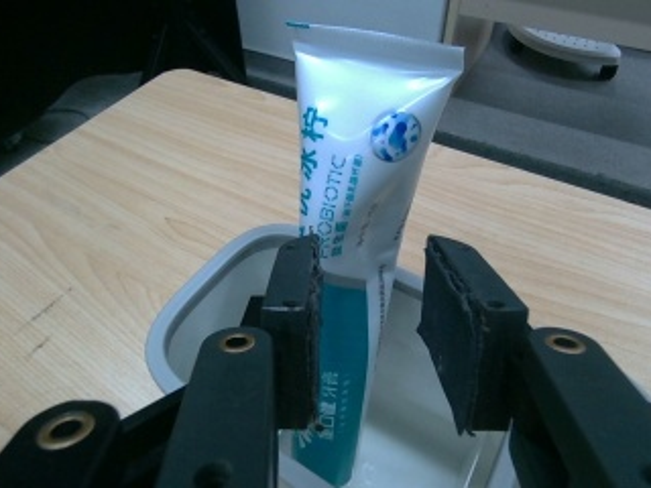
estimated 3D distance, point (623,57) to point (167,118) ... 186.7 centimeters
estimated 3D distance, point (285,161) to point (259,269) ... 21.4 centimeters
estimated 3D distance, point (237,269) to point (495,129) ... 138.7 centimeters
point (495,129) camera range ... 138.1 centimeters
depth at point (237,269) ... 17.2 centimeters
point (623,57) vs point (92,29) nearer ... point (92,29)
